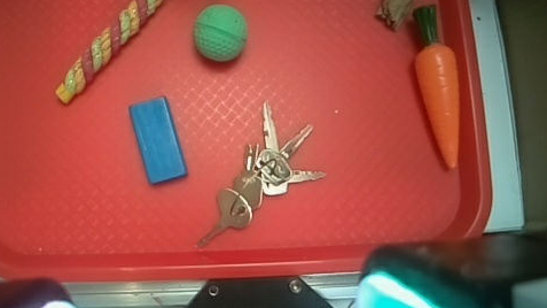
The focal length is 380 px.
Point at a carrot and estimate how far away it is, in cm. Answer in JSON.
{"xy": [437, 91], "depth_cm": 29.9}
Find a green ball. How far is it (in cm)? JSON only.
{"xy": [219, 32], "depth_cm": 28.6}
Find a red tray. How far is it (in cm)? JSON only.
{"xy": [26, 222], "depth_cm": 30.6}
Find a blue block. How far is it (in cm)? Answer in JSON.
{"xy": [157, 140], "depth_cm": 30.3}
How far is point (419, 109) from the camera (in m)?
0.315
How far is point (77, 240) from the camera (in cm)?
30.6
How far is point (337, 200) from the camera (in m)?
0.309
